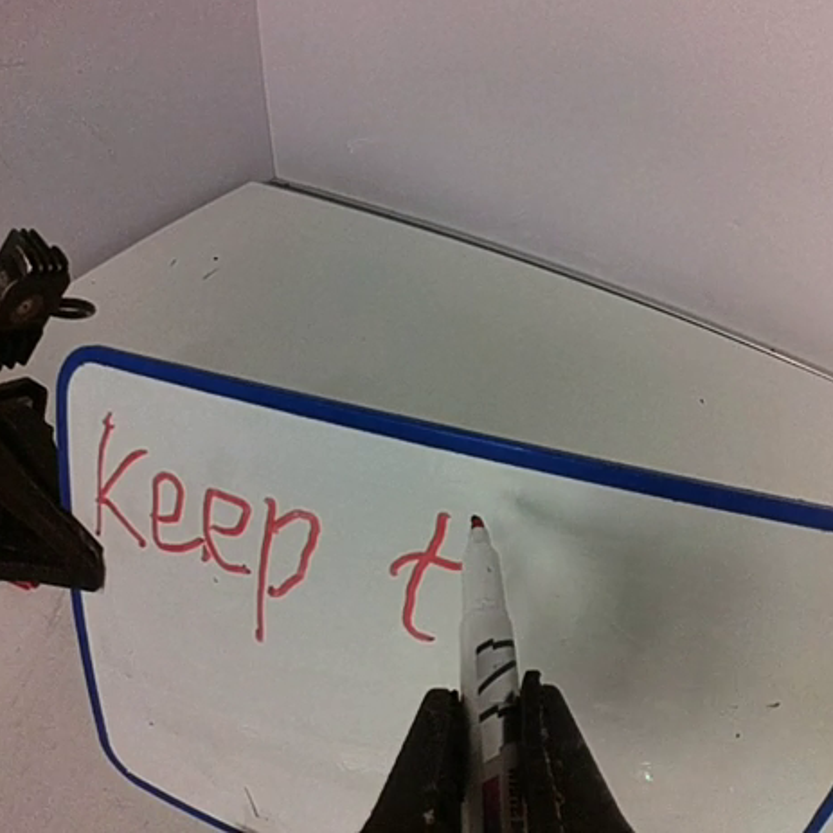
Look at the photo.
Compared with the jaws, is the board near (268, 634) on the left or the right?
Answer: Left!
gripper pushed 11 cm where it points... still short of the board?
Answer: No
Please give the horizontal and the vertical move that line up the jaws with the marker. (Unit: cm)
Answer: You'd go 0.2 cm to the left and 0.7 cm up.
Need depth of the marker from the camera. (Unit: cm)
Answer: Looks like 9.3 cm.
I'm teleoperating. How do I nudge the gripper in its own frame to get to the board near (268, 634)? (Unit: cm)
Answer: In the end effector's own frame, reaching the board near (268, 634) takes a move of 7.5 cm to the left, 6.4 cm down and 7.3 cm forward.
